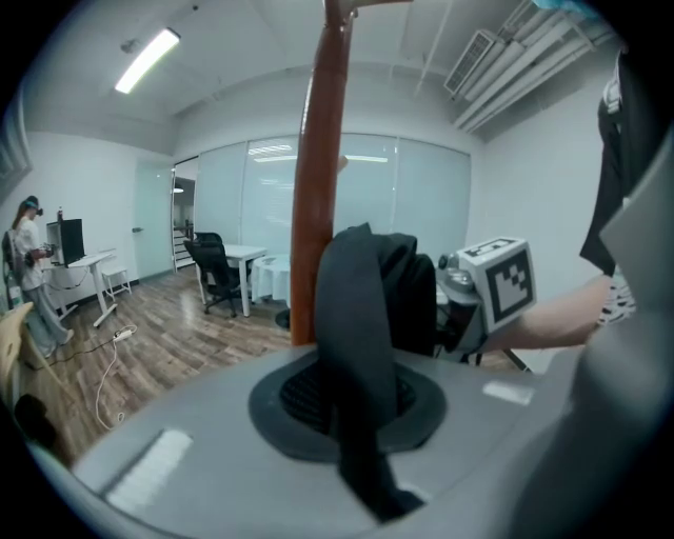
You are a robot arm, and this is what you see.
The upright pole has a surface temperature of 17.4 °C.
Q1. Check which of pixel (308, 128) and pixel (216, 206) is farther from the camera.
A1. pixel (216, 206)

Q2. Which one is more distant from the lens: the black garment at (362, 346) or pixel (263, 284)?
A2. pixel (263, 284)

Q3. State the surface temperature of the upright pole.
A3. 17.4 °C

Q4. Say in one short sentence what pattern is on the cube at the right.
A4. The cube has a black-and-white square marker pattern.

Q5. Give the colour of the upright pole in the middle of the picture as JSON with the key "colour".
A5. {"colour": "reddish-brown"}

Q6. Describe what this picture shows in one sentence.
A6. A fisheye view of an office-like room shows dark fabric beside an upright pole on a grey surface, with desks, a chair and a person wearing a headset in the background.

